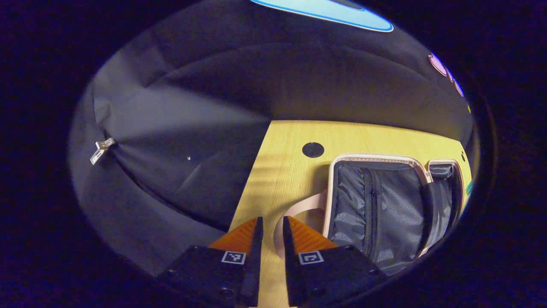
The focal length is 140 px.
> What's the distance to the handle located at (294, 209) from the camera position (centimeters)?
About 21.6 cm from the camera.
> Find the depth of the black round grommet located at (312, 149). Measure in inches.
I'd estimate 13.7 in.
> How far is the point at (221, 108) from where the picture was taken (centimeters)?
Somewhere near 34.1 cm.
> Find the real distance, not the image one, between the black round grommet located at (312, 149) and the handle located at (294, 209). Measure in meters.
roughly 0.191 m
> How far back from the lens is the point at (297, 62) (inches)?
Around 7.9 in.
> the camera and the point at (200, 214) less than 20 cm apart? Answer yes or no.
no
